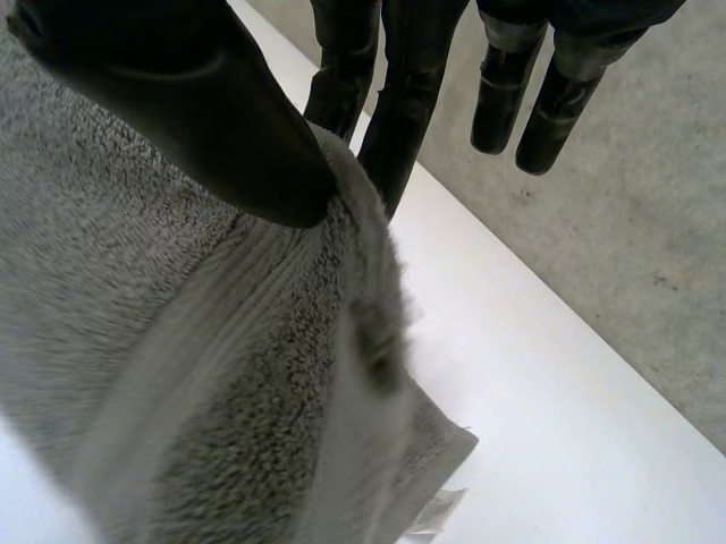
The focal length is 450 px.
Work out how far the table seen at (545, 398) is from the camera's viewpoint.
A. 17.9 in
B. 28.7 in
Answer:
A.
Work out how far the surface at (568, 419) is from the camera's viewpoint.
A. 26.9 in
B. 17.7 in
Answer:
B.
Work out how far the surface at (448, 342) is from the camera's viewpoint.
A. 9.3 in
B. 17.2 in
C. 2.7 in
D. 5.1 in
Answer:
B.
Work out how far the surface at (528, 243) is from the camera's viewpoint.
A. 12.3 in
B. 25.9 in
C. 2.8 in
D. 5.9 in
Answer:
B.
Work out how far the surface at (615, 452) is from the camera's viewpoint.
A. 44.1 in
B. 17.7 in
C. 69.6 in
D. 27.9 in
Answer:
B.
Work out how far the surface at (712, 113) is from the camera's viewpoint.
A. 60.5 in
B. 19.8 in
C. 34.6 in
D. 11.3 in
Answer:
B.
